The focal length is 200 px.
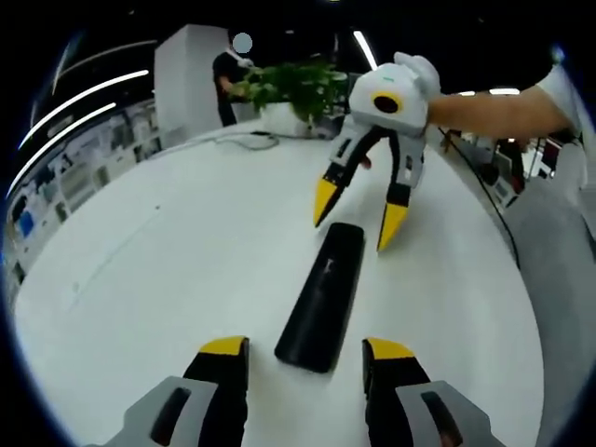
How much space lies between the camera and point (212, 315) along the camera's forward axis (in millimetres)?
143

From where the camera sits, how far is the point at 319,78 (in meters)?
0.43

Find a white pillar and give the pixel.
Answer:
[186,88]

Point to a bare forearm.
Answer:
(494, 110)

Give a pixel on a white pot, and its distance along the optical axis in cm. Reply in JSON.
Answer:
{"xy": [279, 118], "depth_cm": 58.5}

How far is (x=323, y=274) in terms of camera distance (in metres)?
0.17

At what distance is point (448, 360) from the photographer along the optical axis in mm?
109

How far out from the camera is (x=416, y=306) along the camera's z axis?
0.15 meters

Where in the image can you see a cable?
(256, 147)

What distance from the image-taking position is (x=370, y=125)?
0.609ft

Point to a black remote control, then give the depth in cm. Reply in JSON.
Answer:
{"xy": [322, 296], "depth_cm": 14.8}

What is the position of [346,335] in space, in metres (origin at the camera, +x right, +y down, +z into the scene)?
(0.029, 0.073, 0.136)

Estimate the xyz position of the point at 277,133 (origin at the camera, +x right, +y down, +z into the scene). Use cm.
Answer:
(-11.1, -38.7, 63.7)

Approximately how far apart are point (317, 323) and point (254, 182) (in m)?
0.28

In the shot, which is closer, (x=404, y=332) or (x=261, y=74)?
(x=404, y=332)

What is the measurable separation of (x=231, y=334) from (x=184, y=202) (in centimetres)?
25.3

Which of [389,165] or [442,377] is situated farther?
[389,165]

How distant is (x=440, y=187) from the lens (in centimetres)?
36.7

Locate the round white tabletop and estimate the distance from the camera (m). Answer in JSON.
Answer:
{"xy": [168, 270], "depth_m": 0.174}

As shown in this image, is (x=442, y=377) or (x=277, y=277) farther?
(x=277, y=277)

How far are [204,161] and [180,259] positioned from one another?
38.0cm

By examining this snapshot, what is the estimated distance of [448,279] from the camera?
0.571 feet

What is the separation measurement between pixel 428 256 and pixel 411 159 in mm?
112
